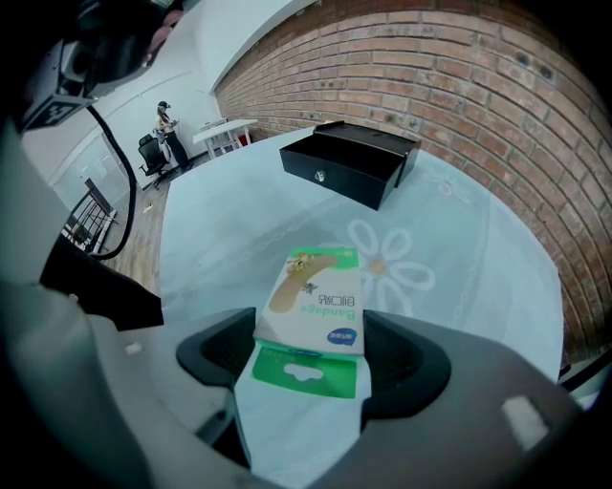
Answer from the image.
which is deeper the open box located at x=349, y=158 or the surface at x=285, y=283 That's the open box located at x=349, y=158.
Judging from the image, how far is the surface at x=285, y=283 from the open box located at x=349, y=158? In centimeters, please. Just about 32.5 centimeters.
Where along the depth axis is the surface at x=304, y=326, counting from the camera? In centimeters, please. That's 7.8 centimeters.
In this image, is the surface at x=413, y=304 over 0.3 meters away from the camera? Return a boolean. False
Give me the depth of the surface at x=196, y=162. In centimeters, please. 261.0 centimeters.
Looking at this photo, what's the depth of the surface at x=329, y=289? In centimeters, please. Close to 9.8 centimeters.
